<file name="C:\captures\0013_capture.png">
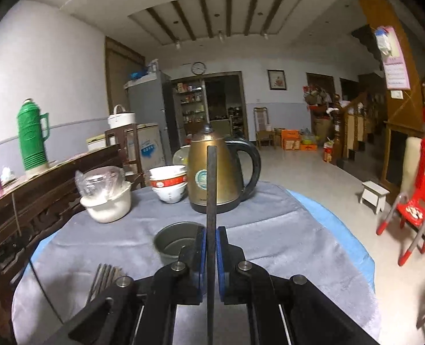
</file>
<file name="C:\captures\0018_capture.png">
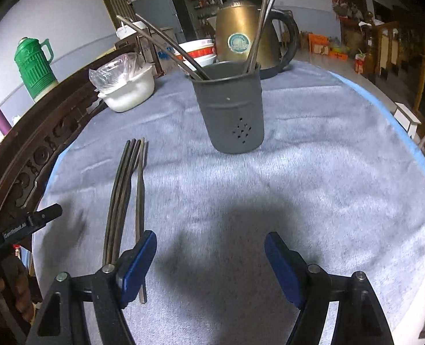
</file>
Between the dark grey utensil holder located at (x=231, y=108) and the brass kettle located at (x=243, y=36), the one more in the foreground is the dark grey utensil holder.
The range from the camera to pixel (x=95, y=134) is 40.0 centimeters.
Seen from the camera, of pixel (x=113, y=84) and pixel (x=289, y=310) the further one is pixel (x=113, y=84).
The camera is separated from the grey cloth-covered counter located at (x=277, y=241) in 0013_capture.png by 33.2 centimeters.
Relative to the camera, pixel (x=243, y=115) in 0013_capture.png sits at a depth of 455.3 centimeters.
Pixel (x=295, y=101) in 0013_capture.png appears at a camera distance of 414.9 centimeters.
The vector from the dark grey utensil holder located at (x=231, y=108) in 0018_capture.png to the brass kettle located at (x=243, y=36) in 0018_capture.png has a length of 27.3 centimeters.
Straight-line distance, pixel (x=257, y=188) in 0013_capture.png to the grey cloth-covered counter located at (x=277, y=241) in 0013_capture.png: 27.3 centimeters.
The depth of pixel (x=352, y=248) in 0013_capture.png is 24.8 centimeters.
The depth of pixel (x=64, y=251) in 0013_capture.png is 32.0 centimeters.
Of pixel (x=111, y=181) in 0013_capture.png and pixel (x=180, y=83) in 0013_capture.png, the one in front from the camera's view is pixel (x=111, y=181) in 0013_capture.png.
